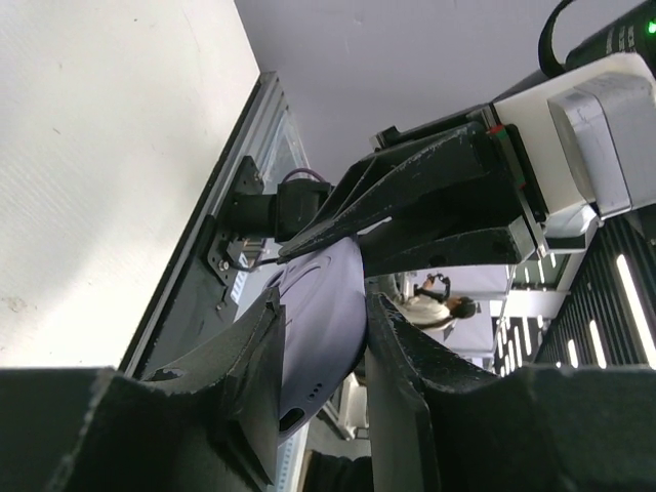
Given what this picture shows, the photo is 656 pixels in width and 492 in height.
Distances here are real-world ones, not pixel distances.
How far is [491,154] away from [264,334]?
14.3 centimetres

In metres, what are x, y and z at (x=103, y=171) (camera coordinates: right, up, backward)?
(-0.187, 0.065, -0.329)

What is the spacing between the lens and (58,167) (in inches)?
11.46

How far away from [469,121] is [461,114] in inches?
0.48

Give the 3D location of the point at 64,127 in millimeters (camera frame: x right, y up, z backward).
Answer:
(-196, 91, -294)

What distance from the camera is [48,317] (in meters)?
0.284

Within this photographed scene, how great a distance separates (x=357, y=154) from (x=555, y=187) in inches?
25.58

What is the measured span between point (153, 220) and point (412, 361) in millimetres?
364

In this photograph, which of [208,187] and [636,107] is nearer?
[636,107]

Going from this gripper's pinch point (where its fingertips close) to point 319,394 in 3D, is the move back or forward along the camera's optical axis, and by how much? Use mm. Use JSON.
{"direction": "back", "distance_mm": 21}

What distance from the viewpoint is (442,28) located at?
23.93 inches

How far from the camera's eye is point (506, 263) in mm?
204

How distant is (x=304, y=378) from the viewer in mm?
128

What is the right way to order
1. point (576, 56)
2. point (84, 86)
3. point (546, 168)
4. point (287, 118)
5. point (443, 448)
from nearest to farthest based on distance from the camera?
point (443, 448)
point (546, 168)
point (576, 56)
point (84, 86)
point (287, 118)

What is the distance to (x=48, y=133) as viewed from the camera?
283mm

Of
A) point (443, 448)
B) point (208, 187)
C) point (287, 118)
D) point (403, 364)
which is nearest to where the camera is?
point (443, 448)

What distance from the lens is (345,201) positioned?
23.8cm

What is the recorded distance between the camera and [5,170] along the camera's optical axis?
0.837 feet

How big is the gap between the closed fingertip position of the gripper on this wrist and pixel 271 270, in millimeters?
515

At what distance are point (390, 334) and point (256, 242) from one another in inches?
19.41

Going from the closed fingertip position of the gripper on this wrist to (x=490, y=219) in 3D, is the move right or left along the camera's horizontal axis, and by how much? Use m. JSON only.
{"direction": "right", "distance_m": 0.082}

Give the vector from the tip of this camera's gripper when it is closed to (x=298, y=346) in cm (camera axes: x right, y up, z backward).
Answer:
(-1.0, -1.4, 1.5)

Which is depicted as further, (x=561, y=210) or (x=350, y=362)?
(x=561, y=210)

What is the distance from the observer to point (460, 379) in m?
0.068

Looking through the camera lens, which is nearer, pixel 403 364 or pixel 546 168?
pixel 403 364

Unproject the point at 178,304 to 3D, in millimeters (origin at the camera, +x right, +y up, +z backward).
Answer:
(-162, -60, -434)

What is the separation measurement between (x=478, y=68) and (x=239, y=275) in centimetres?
50.3
